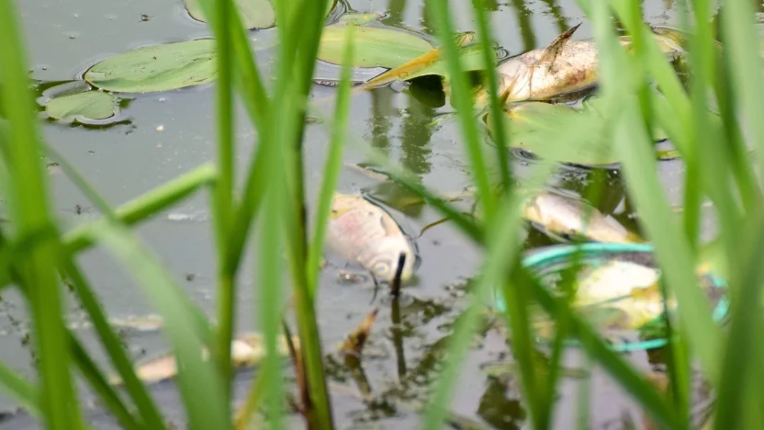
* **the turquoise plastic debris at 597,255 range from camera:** 48 inches
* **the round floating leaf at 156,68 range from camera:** 56 inches
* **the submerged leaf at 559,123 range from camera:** 54 inches
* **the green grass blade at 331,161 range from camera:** 38 inches
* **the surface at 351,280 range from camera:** 47 inches
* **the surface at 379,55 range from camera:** 57 inches
